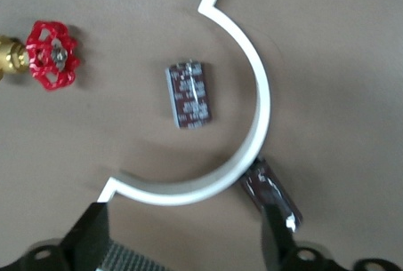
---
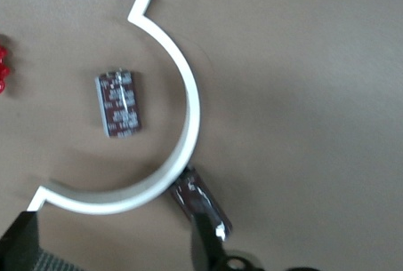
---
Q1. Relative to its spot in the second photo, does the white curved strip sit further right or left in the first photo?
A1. Right.

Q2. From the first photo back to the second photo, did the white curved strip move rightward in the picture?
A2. No.

